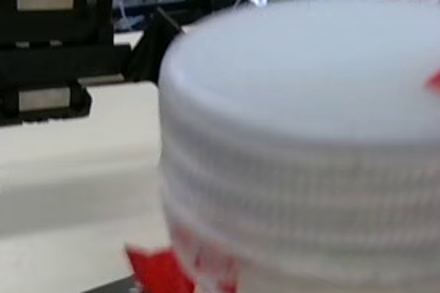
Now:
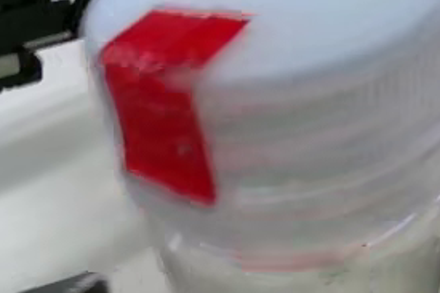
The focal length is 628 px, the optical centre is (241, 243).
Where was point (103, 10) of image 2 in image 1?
moved
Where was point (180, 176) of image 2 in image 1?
on the gripper
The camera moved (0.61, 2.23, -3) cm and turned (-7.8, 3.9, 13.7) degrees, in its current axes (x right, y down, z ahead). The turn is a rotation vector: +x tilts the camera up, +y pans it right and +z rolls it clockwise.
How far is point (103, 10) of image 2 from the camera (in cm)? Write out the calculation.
Same point in image 1: it moved, so can't triangulate
Depth by eye ≈ 6.3 cm
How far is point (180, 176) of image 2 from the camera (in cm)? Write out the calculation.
Same point in image 1: it moves with the camera, so can't triangulate
Depth by eye ≈ 6.4 cm
